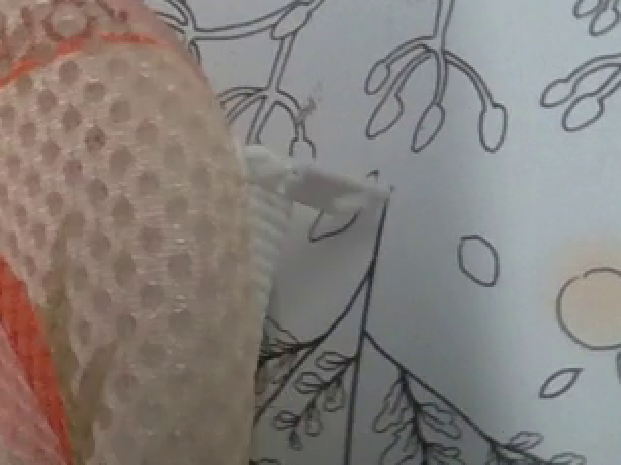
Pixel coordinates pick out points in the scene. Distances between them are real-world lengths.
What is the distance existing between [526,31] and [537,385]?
0.134ft

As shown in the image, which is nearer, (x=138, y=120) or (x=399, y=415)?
(x=138, y=120)

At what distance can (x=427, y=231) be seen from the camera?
11.1 centimetres

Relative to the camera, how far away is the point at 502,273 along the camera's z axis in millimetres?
108

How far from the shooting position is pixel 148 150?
0.08 metres

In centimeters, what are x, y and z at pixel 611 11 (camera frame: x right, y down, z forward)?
(3.3, -2.5, 10.7)

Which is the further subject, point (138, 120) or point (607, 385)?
point (607, 385)

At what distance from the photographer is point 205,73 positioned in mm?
120

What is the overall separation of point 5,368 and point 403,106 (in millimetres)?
58

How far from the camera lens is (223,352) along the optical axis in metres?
0.08

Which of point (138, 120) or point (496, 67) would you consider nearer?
point (138, 120)

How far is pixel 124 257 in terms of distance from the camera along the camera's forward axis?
0.08m

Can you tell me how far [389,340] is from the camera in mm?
111

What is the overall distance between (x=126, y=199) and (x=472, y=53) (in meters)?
0.05

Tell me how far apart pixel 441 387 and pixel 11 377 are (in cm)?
5.1

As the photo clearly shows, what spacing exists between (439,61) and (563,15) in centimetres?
1.4

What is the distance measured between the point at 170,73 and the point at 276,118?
35mm

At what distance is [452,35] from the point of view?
11.1 cm

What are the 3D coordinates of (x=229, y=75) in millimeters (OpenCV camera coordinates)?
(-11, -21, 119)

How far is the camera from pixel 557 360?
10.6cm

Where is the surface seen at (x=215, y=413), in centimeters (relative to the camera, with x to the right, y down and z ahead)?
(-0.9, 1.7, 8.0)
